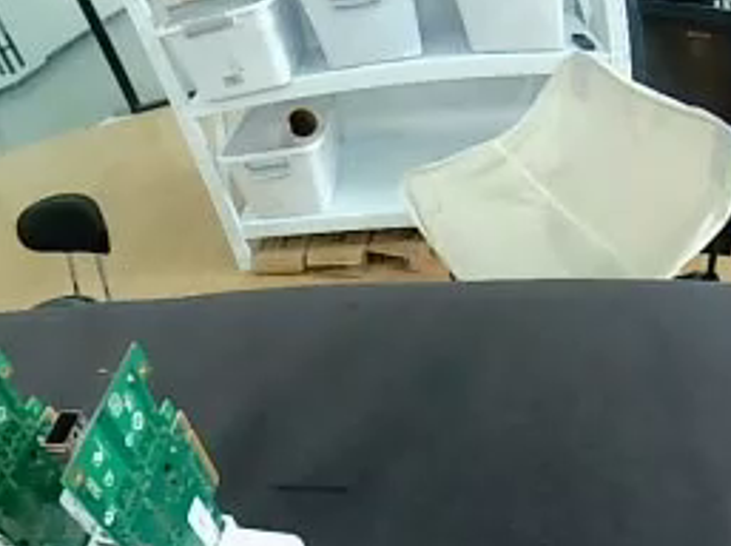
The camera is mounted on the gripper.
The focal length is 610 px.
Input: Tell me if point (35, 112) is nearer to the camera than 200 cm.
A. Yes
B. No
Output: B.
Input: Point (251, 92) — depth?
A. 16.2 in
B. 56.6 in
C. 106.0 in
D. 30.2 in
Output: B.
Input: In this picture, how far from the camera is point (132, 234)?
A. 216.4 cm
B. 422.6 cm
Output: A.
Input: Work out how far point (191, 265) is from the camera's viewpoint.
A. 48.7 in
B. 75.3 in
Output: B.
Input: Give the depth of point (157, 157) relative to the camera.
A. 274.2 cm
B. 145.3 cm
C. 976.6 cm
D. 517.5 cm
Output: A.
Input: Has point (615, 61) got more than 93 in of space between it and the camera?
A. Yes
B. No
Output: B.
